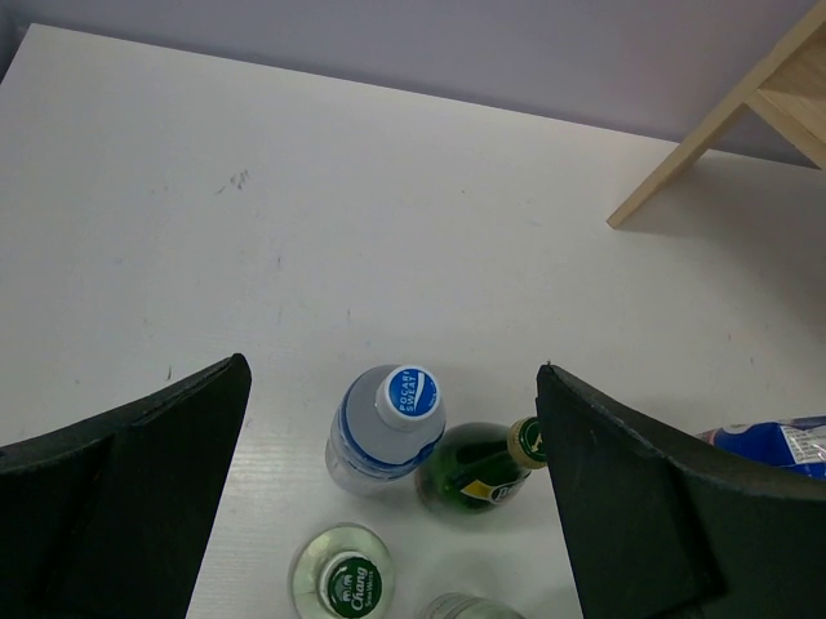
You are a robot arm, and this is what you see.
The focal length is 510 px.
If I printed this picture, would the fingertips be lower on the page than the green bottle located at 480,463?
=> no
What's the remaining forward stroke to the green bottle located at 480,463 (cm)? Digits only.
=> 5.1
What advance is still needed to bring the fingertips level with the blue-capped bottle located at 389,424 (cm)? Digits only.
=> 3.8
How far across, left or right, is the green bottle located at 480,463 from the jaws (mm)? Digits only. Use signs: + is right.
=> +50
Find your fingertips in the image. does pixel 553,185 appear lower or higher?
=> higher
